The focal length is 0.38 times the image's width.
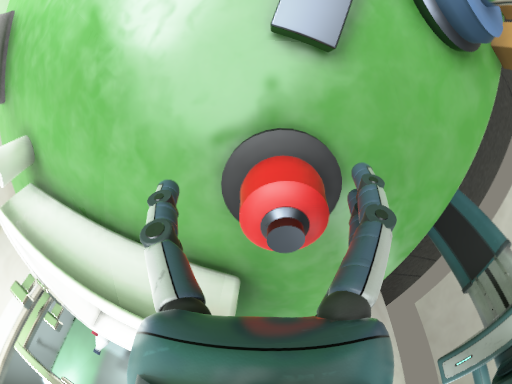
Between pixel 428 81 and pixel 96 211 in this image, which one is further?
pixel 96 211

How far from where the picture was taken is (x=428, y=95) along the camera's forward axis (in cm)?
12.0

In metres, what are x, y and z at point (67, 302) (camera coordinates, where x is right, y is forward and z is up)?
(-0.581, 0.318, -0.340)

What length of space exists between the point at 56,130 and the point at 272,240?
328 millimetres

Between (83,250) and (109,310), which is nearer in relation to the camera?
(109,310)

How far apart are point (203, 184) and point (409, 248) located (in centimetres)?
30.5

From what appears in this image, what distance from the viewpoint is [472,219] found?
341 millimetres

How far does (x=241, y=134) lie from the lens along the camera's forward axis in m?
0.163

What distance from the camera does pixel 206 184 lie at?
7.52 inches

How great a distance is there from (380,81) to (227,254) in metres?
0.259

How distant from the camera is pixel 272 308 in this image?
0.320 meters

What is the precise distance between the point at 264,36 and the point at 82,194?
0.321m

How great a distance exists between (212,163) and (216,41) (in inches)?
4.38

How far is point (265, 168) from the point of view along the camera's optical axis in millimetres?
146

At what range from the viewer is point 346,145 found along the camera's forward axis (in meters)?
0.159

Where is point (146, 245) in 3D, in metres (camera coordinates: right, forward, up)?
(-0.047, 0.072, -0.023)

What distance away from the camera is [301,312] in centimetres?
32.6

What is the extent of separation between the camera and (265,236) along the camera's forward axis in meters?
0.139

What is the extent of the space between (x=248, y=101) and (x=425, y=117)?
7.01 inches

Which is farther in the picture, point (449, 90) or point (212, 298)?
point (212, 298)

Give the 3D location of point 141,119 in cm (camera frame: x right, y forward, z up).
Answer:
(-11.3, 15.8, 7.1)
